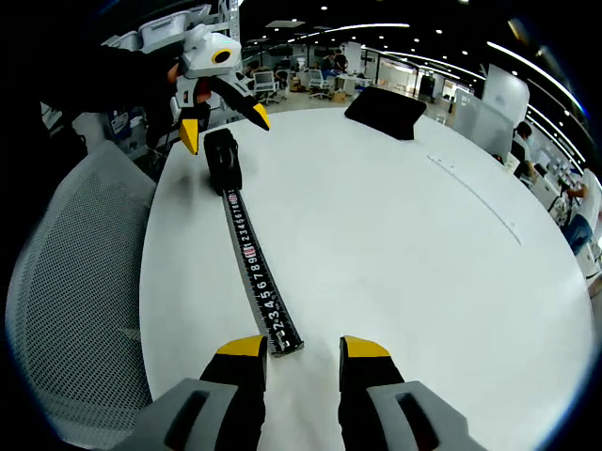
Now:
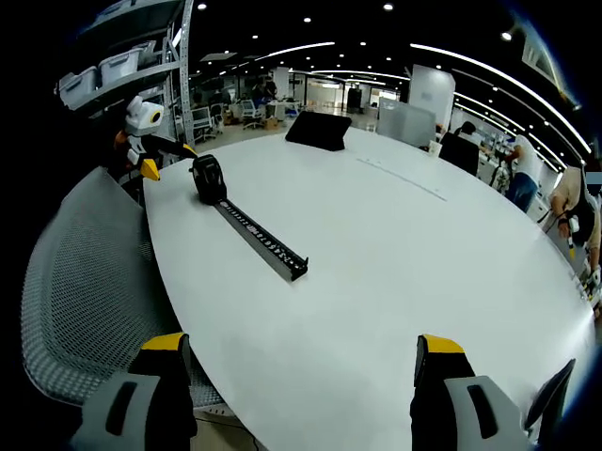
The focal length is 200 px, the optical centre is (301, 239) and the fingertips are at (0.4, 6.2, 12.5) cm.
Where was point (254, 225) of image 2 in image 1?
[255, 245]
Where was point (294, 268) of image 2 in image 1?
[283, 346]
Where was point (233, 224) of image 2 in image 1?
[232, 234]
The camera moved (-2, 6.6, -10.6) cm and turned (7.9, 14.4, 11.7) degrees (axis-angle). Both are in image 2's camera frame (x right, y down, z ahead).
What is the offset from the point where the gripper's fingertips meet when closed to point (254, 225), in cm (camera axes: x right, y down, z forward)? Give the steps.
Match in image 1: (255, 245)
Lens distortion: small
With the camera's turn undone = (255, 245) rotated by (-7.9, -14.4, -11.7) degrees = (202, 291)
Parallax in y = 291 − 225 = 66 px
Pixels from centre = 291 − 239 = 52 px
Depth = (focal length × move down − pixels from centre × move ahead) ÷ parallax = (200 × 6.6 − 52 × (-10.6)) ÷ 66 = (1320 − (-551.2)) ÷ 66 = 1871.2 ÷ 66 = 28.4 cm
Right of the camera ≈ -6.9 cm
Down from the camera ≈ -2.1 cm
Offset = (right, down, depth) − fingertips = (-6.9, -2.1, 28.4) − (0.4, 6.2, 12.5) = (-7.3, -8.3, 15.9) cm
Between the fingers? no
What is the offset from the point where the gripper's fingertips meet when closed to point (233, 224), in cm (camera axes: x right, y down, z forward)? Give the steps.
Match in image 1: (232, 234)
Lens distortion: small
With the camera's turn undone = (232, 234) rotated by (-7.9, -14.4, -11.7) degrees = (172, 285)
Parallax in x = 172 − 233 = -61 px
Pixels from centre = 172 − 301 = -129 px
Depth = (focal length × move right − pixels from centre × move ahead) ÷ parallax = (200 × (-2) − (-129) × (-10.6)) ÷ (-61) = (-400 − 1367.4) ÷ (-61) = -1767.4 ÷ (-61) = 29.0 cm
Right of the camera ≈ -10.3 cm
Down from the camera ≈ -2.3 cm
Offset = (right, down, depth) − fingertips = (-10.3, -2.3, 29.0) − (0.4, 6.2, 12.5) = (-10.7, -8.5, 16.5) cm
Between the fingers? no
